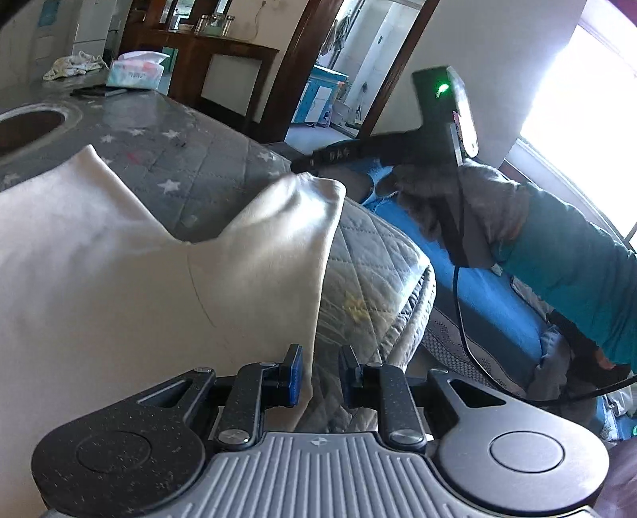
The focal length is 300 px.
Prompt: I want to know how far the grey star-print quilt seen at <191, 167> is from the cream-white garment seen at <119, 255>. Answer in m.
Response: 0.162 m

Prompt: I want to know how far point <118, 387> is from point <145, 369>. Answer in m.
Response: 0.018 m

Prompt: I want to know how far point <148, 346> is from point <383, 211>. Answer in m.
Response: 1.122 m

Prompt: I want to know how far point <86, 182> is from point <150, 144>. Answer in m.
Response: 0.127 m

